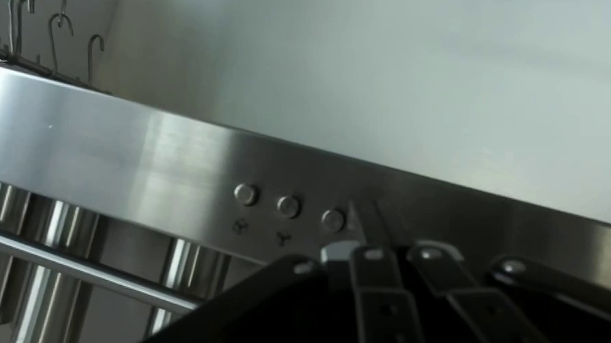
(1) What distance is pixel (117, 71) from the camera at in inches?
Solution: 29.4 inches
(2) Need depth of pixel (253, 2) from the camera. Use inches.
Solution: 28.4 inches
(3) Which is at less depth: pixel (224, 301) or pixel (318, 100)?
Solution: pixel (224, 301)
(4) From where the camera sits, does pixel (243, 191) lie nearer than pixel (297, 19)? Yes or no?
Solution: yes
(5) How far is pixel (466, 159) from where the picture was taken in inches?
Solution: 25.3 inches
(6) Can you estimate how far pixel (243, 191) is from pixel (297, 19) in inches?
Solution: 22.0 inches
